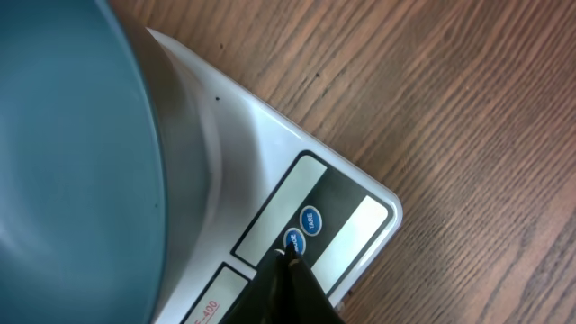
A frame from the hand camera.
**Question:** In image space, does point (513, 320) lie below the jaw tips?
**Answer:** Yes.

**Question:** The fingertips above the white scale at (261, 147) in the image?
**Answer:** No.

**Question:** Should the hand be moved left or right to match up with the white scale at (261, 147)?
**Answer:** Left.

